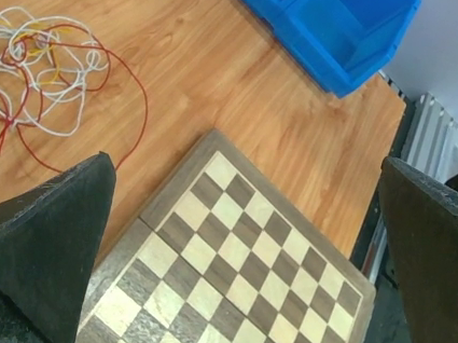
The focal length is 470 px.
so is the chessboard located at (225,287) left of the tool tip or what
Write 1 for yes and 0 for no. 1
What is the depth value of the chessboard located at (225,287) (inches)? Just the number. 18.0
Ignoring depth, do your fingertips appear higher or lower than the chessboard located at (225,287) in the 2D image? higher
